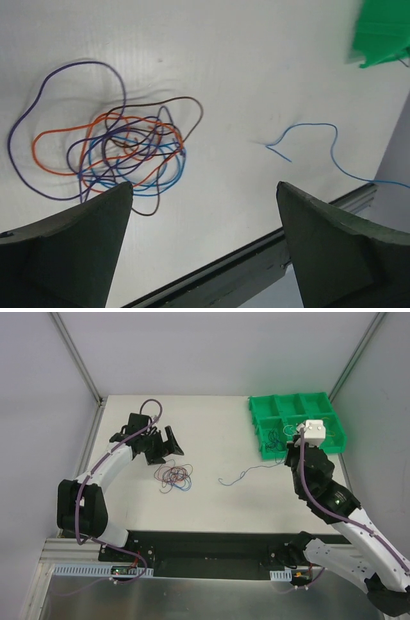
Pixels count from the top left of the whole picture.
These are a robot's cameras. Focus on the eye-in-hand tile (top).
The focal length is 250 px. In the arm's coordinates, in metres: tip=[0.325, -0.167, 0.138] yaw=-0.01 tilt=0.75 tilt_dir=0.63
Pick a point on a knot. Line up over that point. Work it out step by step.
Knot: pixel (121, 144)
Spot straight below the gripper: (129, 130)
Error right in the picture ≈ -0.008 m
Error up in the picture ≈ -0.012 m
Picture right, in the arm's axes = (cos(yaw), sin(yaw)) = (cos(-0.01), sin(-0.01)) = (1.000, -0.010)
Picture up, in the arm's axes = (-sin(yaw), cos(yaw)) = (0.010, 1.000)
Move = error right × picture right + error up × picture up = -0.008 × (1.000, -0.010) + (-0.012) × (0.010, 1.000) = (-0.008, -0.012) m
New position = tip + move = (0.325, -0.167) + (-0.008, -0.012) = (0.317, -0.179) m
Distance to move = √((-0.008)² + (-0.012)²) = 0.014 m
Lined up to begin with (within 0.02 m)? 0.014 < 0.02, so yes
